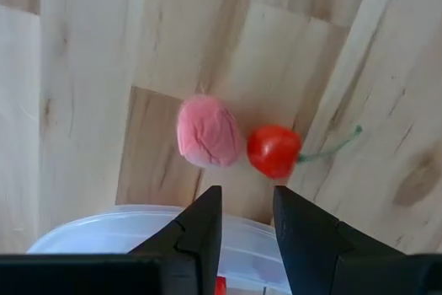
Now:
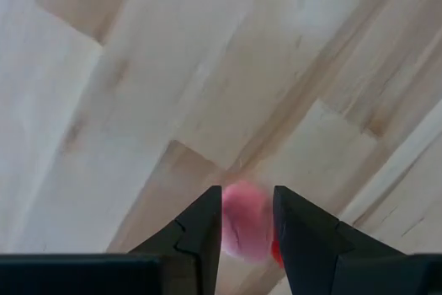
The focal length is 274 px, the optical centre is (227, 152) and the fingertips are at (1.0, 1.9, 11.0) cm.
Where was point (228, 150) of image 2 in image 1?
[186, 80]
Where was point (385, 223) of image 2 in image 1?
[367, 106]
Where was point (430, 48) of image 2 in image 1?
out of view
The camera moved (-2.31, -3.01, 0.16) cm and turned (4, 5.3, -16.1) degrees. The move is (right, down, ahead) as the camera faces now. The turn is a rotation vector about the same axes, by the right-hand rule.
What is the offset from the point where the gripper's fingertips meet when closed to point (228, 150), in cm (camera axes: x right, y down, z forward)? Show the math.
Match in image 1: (186, 80)
Lens distortion: small
Without the rotation = (186, 80) rotated by (-4, -5.3, 16.1) degrees = (180, 87)
Shift in y = 87 − 150 = -63 px
Pixels from centre = 87 − 152 = -65 px
Depth = (focal length × move down − pixels from centre × move ahead) ÷ shift = (274 × (-3.01) − (-65) × 0.16) ÷ (-63) = (-824.74 − (-10.4)) ÷ (-63) = -814.34 ÷ (-63) = 12.9 cm
Right of the camera = (x − centre x) × depth ÷ focal length = (228 − 227) × 12.9 ÷ 274 = 0.0 cm
Down from the camera = (y − centre y) × depth ÷ focal length = (150 − 152) × 12.9 ÷ 274 = -0.1 cm
From the fingertips = (right, down, depth) − fingertips = (0.0, -0.1, 12.9) − (1.0, 1.9, 11.0) = (-1.0, -2.0, 1.9) cm
Would closing now pinch that exact spot? no
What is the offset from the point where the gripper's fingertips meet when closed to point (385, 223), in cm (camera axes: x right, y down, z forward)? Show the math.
Match in image 1: (367, 106)
Lens distortion: small
Without the rotation = (367, 106) rotated by (-4, -5.3, 16.1) degrees = (340, 162)
Shift in y = 162 − 223 = -61 px
Pixels from centre = 162 − 152 = 10 px
Depth = (focal length × move down − pixels from centre × move ahead) ÷ shift = (274 × (-3.01) − 10 × 0.16) ÷ (-61) = (-824.74 − 1.6) ÷ (-61) = -826.34 ÷ (-61) = 13.5 cm
Right of the camera = (x − centre x) × depth ÷ focal length = (385 − 227) × 13.5 ÷ 274 = 7.8 cm
Down from the camera = (y − centre y) × depth ÷ focal length = (223 − 152) × 13.5 ÷ 274 = 3.5 cm
From the fingertips = (right, down, depth) − fingertips = (7.8, 3.5, 13.5) − (1.0, 1.9, 11.0) = (6.8, 1.6, 2.5) cm
Would closing now pinch that exact spot? no
